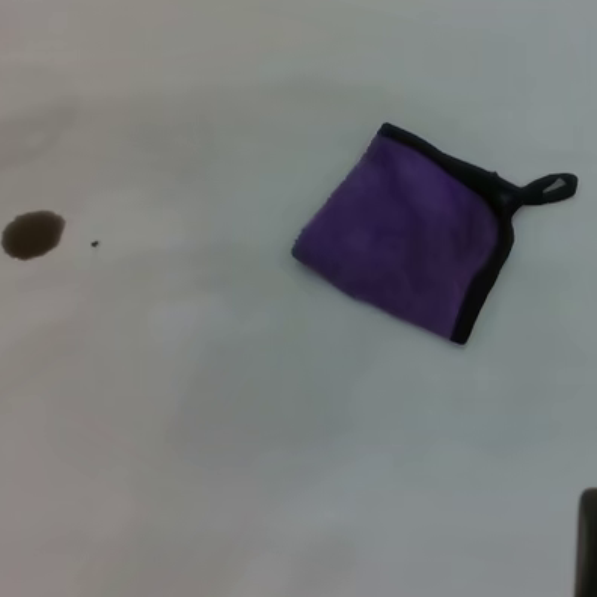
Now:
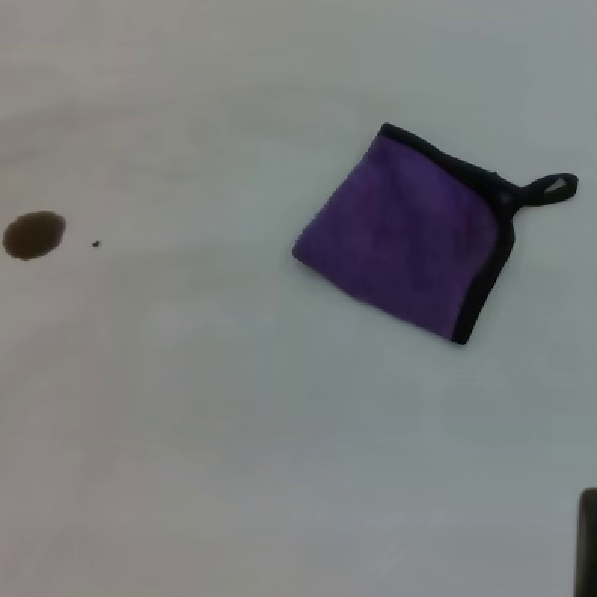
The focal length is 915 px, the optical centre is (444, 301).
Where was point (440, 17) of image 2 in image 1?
[440, 16]
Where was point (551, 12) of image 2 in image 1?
[550, 12]
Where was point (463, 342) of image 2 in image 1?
[462, 342]
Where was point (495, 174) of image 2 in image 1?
[494, 174]
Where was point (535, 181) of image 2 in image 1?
[535, 181]
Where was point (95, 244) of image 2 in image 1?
[94, 244]
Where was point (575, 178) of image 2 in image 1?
[574, 178]
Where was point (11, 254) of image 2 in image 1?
[10, 253]
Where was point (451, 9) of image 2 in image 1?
[450, 9]
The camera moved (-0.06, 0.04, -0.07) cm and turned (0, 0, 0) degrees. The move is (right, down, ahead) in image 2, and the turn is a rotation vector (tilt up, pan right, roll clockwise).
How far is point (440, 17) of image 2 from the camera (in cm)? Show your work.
Same point in image 1: (440, 16)
Lens distortion: small
Without the rotation = (440, 16) rotated by (0, 0, 0) degrees = (440, 16)
Shift in y = 16 - 17 = -1 px, too small to triangulate
Estimated depth: about 66.2 cm
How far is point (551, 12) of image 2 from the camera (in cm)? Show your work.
Same point in image 1: (550, 12)
Lens distortion: small
Without the rotation = (550, 12) rotated by (0, 0, 0) degrees = (550, 12)
Shift in x = 550 - 551 = -1 px, too small to triangulate
Estimated depth: about 66.8 cm
